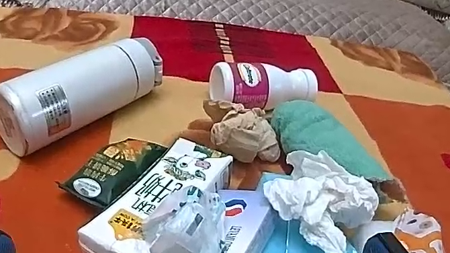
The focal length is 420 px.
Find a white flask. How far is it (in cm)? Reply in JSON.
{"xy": [39, 107], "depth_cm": 31.4}
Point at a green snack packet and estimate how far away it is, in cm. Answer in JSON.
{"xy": [114, 167], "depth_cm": 30.8}
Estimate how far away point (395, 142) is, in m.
0.399
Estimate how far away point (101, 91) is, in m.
0.360
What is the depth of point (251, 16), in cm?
110.5
